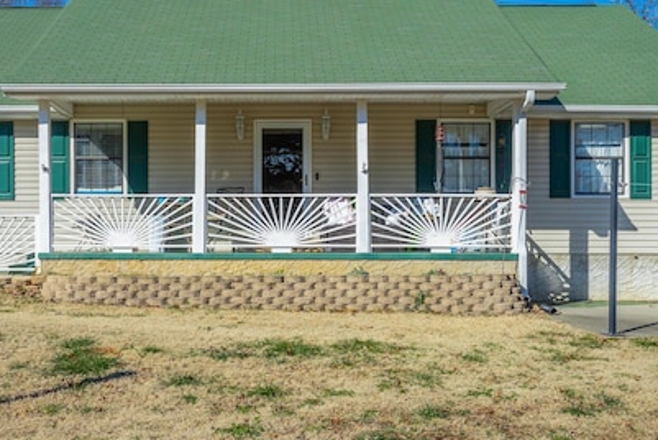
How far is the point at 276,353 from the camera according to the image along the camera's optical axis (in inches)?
306

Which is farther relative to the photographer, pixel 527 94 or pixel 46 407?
pixel 527 94

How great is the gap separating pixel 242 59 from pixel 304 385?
21.1ft

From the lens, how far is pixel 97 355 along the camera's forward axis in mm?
7444

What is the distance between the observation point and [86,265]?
441 inches

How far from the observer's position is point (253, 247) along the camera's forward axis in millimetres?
11509

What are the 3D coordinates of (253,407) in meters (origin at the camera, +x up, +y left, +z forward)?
(-1.31, 0.53, 5.88)

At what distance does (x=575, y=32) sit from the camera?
1527 cm

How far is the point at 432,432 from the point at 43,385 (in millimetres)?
2980

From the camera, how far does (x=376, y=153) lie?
1310cm

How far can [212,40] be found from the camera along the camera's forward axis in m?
12.5

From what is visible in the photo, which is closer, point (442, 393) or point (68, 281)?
point (442, 393)

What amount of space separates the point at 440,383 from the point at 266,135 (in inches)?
284

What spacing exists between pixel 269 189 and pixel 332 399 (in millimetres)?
7358

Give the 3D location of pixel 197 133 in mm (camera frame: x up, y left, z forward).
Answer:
(1176, 1793, 11270)

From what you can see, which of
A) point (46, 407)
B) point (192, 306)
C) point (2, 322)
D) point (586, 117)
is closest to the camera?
point (46, 407)

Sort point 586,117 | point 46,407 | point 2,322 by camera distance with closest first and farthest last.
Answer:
point 46,407, point 2,322, point 586,117

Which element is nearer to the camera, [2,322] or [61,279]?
[2,322]

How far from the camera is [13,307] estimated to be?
34.1ft

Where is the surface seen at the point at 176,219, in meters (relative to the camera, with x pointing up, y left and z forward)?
(0.01, 2.14, 11.62)

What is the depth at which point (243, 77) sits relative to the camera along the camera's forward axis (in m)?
11.2

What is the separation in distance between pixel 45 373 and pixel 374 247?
19.2 ft

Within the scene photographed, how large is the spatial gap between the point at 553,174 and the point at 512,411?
749cm
